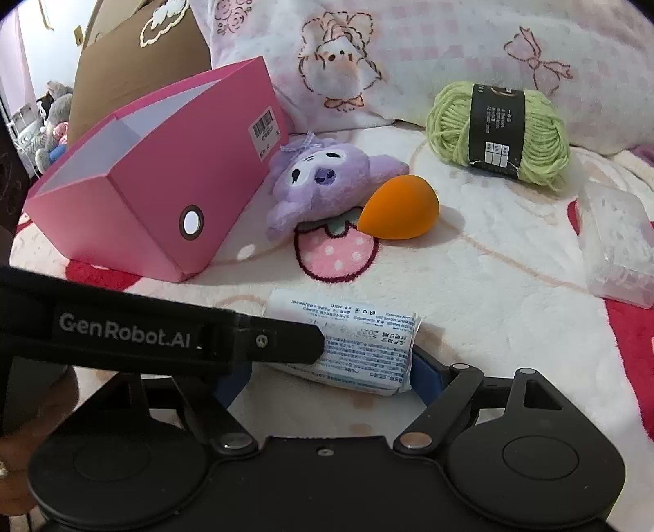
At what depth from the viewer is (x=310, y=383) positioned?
14.7 cm

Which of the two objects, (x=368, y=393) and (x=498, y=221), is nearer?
(x=368, y=393)

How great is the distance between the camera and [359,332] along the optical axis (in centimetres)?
13.2

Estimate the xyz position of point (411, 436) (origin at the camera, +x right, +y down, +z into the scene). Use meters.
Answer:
(0.018, 0.032, 0.056)

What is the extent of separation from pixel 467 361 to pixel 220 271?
17.6 cm

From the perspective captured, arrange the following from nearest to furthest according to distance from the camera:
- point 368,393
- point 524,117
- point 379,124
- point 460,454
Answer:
point 460,454, point 368,393, point 524,117, point 379,124

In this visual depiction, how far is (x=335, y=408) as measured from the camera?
0.136m

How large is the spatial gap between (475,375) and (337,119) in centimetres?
29.4

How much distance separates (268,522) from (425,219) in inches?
6.78

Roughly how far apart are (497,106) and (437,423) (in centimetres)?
21.9

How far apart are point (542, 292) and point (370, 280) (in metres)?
0.105

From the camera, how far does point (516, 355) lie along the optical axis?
129 millimetres

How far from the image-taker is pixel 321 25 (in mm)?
243

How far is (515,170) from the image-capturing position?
0.617 ft

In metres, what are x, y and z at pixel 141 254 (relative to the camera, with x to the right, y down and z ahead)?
(-0.138, -0.021, 0.198)

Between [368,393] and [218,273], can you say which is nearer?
[368,393]

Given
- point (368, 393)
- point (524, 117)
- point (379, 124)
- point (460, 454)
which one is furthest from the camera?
point (379, 124)

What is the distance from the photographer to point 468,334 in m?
0.144

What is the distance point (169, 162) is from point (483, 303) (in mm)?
211

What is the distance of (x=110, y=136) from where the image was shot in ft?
1.097

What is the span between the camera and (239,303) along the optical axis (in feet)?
0.634

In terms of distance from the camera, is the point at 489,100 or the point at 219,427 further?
the point at 489,100

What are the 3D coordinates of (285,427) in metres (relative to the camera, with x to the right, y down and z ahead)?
(-0.019, 0.069, 0.134)
